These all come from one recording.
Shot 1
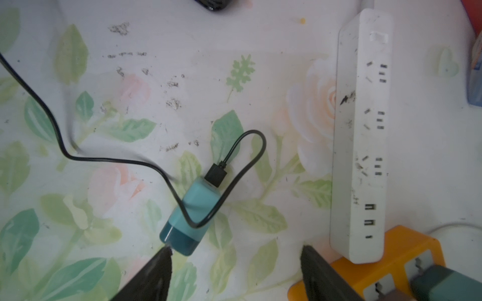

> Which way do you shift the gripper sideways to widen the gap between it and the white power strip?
Left
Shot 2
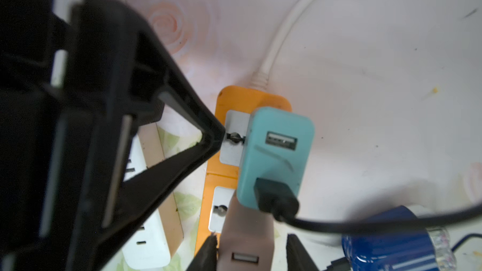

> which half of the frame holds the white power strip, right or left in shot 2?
Left
